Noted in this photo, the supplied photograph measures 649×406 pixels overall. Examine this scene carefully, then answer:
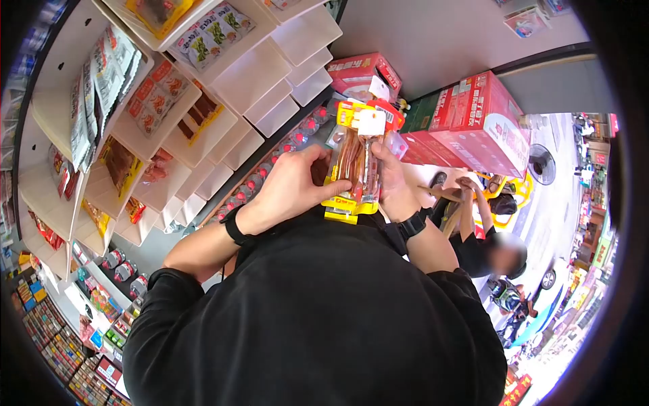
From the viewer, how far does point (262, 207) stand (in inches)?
11.42

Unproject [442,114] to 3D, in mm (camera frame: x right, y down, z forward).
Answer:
(598, -308, 735)

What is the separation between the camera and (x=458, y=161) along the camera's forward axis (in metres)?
0.950

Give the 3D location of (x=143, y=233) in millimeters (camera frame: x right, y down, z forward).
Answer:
(-635, 191, 603)

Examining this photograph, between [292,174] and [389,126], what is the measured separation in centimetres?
18.6

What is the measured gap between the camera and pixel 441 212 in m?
1.349

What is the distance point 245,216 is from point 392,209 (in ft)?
0.872

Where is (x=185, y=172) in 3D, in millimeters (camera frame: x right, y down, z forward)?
(-394, -39, 585)

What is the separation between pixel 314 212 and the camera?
0.382 metres

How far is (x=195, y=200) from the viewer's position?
0.978m

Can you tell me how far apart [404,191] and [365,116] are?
0.168 meters

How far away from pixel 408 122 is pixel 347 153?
87.9 cm

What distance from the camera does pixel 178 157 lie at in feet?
1.952

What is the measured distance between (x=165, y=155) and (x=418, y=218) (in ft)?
2.458

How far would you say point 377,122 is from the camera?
0.305 metres

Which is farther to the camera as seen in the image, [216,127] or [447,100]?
[447,100]

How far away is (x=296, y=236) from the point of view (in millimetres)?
328

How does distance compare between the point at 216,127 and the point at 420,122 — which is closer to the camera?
the point at 216,127

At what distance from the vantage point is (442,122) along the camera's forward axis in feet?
2.395

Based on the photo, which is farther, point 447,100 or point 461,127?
point 447,100

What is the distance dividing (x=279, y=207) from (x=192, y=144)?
0.504 m

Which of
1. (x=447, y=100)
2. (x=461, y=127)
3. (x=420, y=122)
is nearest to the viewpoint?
(x=461, y=127)

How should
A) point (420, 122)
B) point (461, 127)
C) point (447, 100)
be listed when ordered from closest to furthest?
1. point (461, 127)
2. point (447, 100)
3. point (420, 122)
